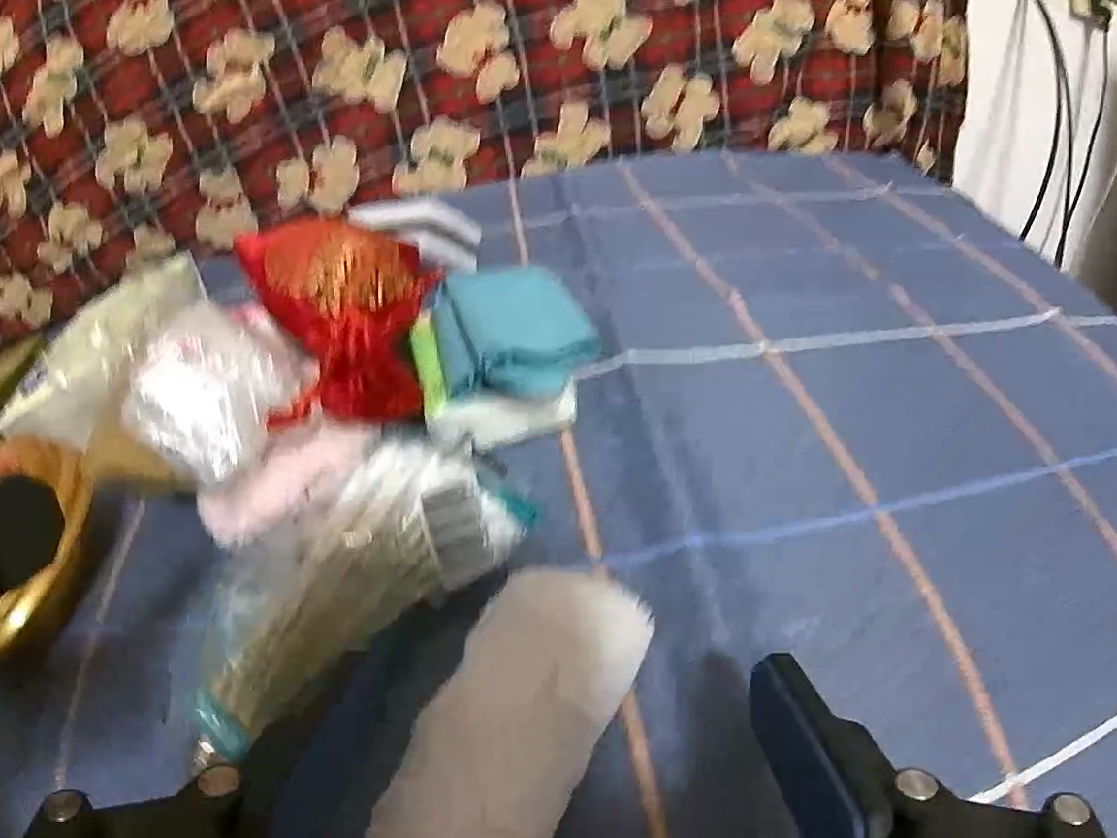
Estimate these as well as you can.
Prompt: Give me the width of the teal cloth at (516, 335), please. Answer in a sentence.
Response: To fit around the teal cloth at (516, 335), the fingers should spread 2.1 in.

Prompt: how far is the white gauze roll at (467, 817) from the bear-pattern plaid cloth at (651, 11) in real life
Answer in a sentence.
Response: Measured in 3D, the distance from the bear-pattern plaid cloth at (651, 11) to the white gauze roll at (467, 817) is 19.6 in.

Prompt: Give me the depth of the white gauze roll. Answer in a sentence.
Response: The distance from the camera to the white gauze roll is 3.8 in.

